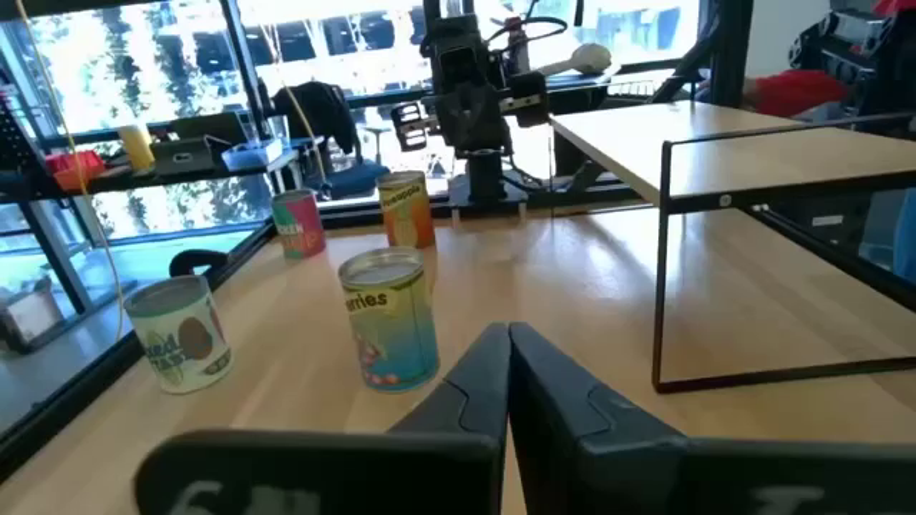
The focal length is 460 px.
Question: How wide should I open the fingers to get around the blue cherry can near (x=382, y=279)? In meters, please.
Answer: 0.062 meters.

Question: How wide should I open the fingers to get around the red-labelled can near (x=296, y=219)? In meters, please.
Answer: 0.062 meters.

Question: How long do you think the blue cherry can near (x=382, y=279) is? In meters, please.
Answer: 0.113 meters.

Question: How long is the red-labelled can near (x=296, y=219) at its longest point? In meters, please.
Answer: 0.096 meters.

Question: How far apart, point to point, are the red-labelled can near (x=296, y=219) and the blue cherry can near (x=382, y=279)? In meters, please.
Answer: 0.370 meters.

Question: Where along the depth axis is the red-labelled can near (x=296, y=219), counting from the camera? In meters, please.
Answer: 0.655 meters.

